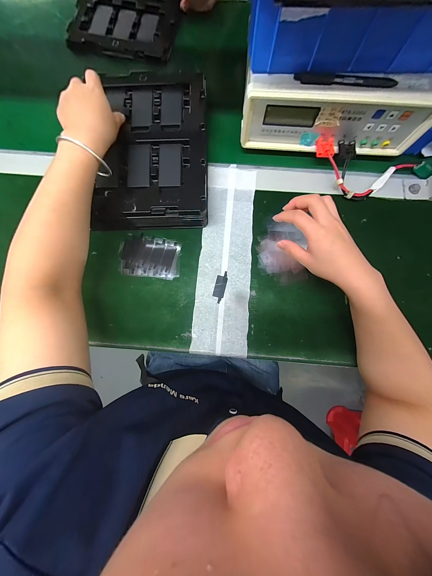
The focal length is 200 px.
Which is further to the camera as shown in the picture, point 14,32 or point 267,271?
point 14,32

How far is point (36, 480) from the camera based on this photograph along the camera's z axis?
133 mm

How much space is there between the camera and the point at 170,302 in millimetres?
332

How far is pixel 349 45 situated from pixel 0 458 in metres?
0.548

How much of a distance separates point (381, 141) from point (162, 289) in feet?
1.482

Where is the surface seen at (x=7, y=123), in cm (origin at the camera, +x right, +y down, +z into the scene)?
(-62.0, -49.0, 58.1)

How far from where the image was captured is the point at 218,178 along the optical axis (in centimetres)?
36.6

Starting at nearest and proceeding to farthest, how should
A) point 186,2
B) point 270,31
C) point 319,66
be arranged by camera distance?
1. point 270,31
2. point 319,66
3. point 186,2

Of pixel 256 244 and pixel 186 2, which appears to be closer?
pixel 256 244

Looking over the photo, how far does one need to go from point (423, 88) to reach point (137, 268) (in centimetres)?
49.1

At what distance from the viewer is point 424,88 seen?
0.885ft

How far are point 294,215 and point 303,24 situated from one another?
22.0 centimetres

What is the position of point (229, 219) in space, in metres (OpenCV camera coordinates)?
(0.024, -0.124, 0.355)

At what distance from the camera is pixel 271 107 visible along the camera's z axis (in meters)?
0.298

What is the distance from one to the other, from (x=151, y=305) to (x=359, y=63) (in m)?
0.454

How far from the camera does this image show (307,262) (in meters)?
0.267

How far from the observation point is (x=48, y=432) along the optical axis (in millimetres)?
154

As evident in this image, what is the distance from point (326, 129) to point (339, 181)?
8.5 centimetres

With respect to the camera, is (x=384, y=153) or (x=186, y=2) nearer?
(x=384, y=153)

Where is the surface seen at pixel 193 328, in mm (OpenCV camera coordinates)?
(-38, 67, 324)

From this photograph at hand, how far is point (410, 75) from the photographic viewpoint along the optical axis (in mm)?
275

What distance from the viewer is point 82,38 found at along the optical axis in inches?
16.07

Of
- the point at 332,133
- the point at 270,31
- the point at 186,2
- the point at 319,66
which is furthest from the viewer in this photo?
the point at 186,2
